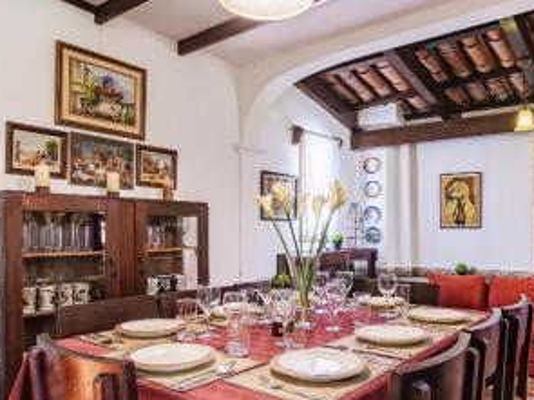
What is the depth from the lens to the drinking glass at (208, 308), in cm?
190.0
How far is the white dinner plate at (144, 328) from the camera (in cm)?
191.6
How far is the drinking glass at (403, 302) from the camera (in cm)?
248.6
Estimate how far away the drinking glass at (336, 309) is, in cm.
228.1
